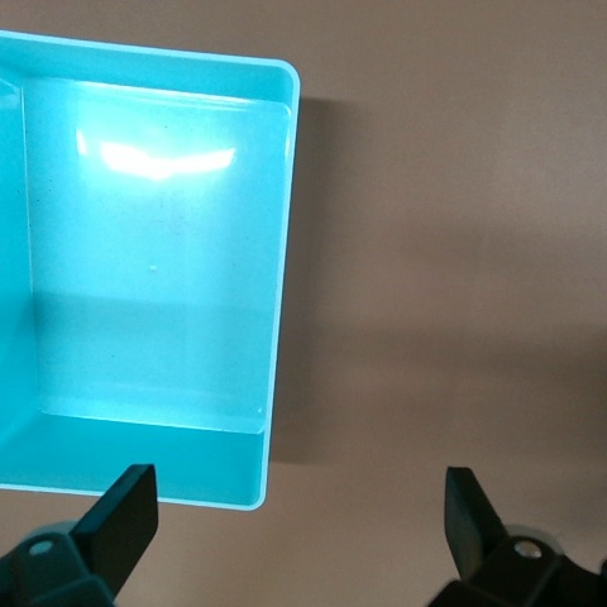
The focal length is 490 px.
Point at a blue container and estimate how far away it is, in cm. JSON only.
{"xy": [152, 318], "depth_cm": 44.4}
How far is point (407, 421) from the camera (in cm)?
47.2
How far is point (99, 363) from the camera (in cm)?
45.4
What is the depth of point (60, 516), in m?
0.496
